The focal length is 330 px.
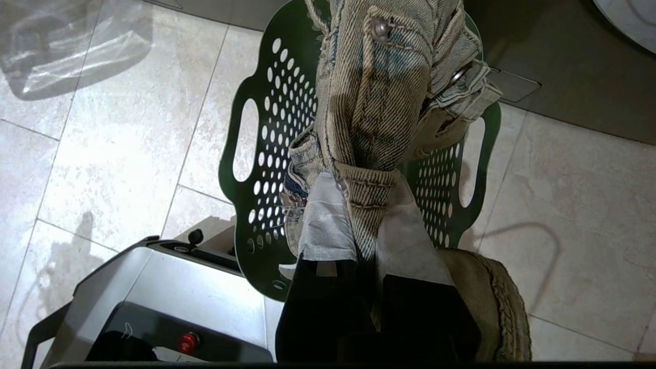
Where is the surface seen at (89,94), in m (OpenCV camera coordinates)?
(-0.586, -0.213, 0.790)

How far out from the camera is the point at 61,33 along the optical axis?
80.4 centimetres

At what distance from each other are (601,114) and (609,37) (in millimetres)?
237

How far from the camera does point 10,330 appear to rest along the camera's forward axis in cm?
80.5

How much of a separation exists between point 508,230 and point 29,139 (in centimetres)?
113.6

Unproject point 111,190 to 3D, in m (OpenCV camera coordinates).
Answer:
(-0.525, 0.021, 0.779)

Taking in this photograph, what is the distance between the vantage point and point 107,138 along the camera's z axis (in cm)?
78.2

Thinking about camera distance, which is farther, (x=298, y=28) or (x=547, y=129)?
(x=547, y=129)

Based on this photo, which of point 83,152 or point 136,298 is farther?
point 83,152

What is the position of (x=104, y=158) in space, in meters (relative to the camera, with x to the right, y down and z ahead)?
(-0.544, -0.057, 0.783)

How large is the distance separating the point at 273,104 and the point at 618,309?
28.84 inches

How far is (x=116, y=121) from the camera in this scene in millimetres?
779

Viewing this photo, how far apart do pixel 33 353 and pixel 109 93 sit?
55.7 centimetres

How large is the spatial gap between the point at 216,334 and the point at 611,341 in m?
0.720

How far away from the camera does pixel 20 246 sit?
2.660ft

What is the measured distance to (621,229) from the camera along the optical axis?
61.4 centimetres

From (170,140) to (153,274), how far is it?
0.375 metres

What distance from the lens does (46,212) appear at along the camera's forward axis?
80.4 centimetres

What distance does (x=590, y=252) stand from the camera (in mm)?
623

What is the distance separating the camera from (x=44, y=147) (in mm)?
808

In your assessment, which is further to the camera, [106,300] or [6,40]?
[6,40]
